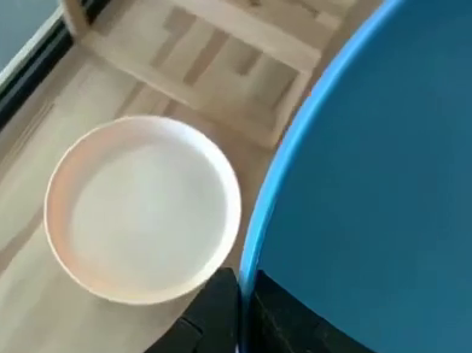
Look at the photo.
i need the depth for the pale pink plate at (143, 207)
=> Around 39.1 centimeters.
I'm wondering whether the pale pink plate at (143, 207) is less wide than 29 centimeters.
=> Yes.
